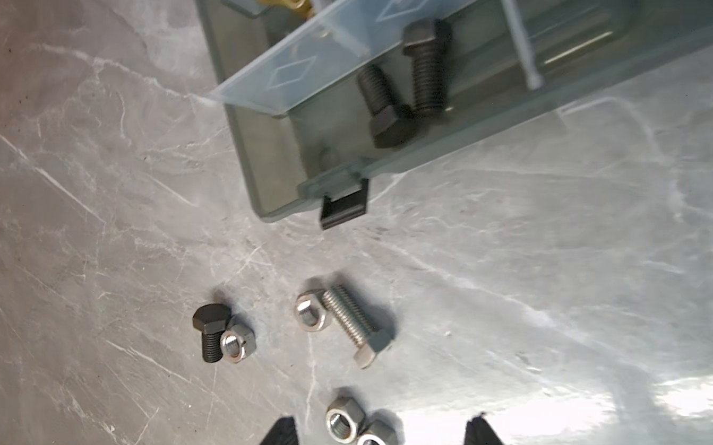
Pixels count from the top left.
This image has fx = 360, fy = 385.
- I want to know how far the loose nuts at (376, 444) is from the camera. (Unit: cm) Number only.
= 22.8
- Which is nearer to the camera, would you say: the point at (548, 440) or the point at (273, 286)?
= point at (548, 440)
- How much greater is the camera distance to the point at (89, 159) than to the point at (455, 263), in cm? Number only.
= 16.9
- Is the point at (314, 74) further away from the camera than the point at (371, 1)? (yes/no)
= yes
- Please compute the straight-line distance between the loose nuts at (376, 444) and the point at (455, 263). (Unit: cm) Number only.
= 12.4
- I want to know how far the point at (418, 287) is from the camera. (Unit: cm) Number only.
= 21.2
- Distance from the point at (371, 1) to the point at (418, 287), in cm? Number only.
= 14.0
